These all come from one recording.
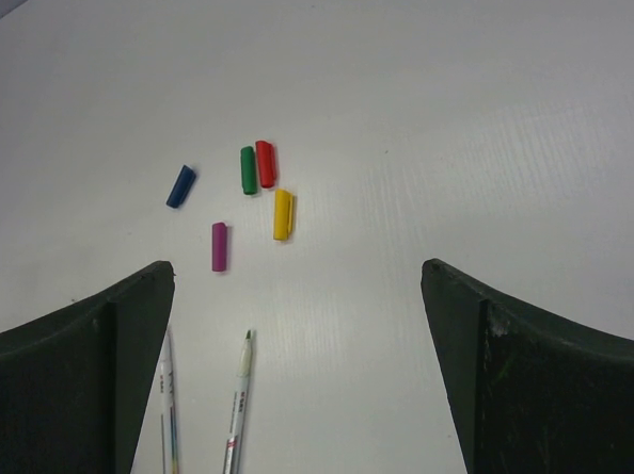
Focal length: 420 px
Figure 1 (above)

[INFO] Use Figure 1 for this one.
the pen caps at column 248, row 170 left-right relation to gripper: Left.
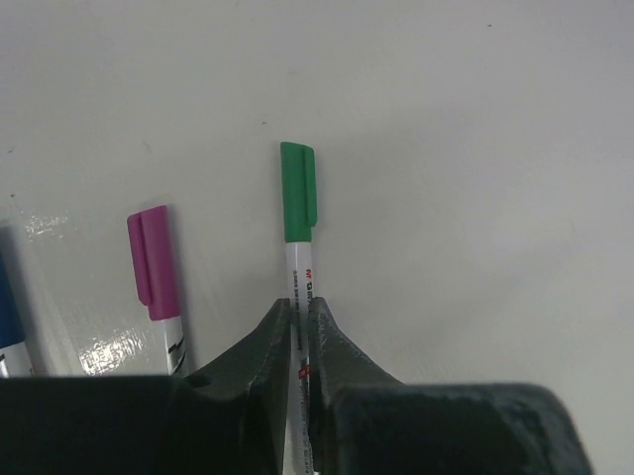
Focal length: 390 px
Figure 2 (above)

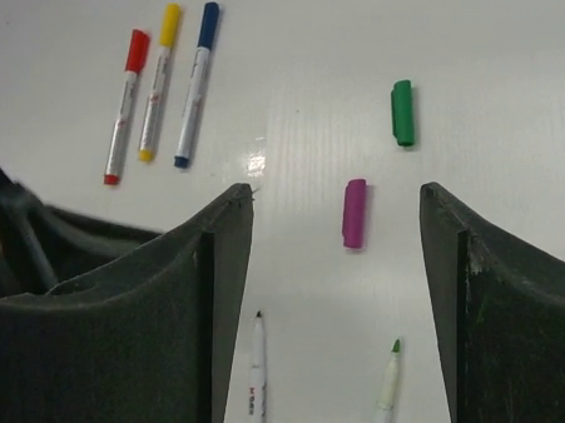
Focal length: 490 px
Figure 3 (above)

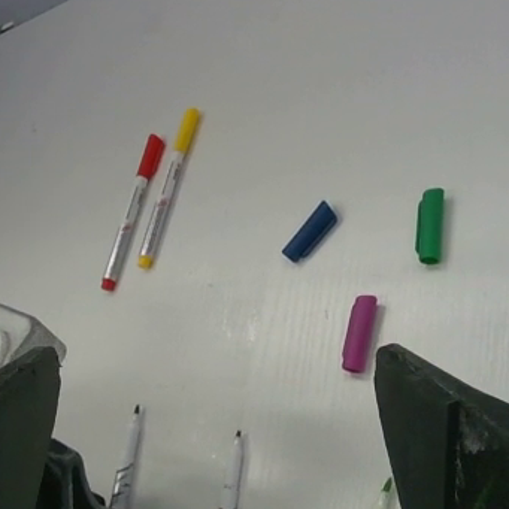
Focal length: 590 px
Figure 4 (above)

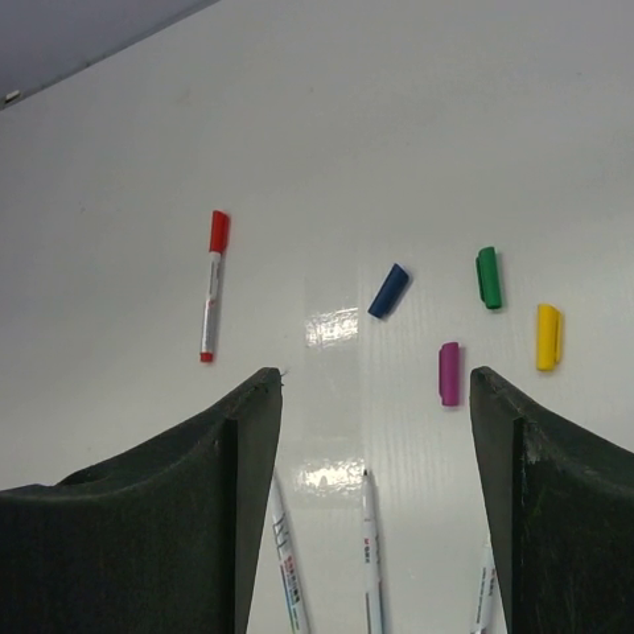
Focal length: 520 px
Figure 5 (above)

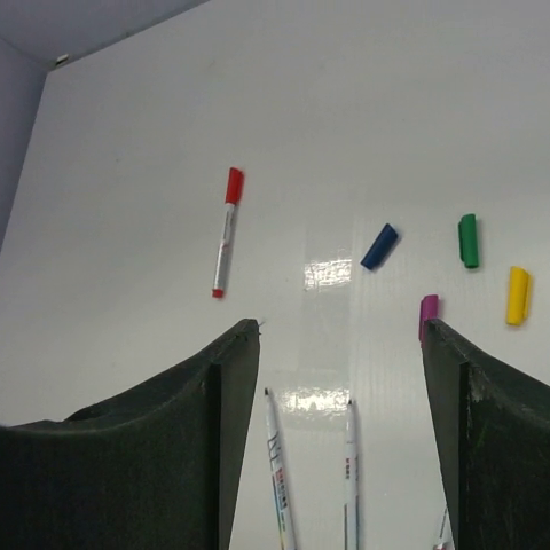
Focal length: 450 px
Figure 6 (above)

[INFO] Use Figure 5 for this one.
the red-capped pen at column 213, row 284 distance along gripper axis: 9.3 in.
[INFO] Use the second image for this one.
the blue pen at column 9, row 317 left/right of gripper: Left.
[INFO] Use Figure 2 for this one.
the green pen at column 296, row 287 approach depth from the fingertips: 0.4 in.
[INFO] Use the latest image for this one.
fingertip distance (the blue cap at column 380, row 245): 9.3 in.
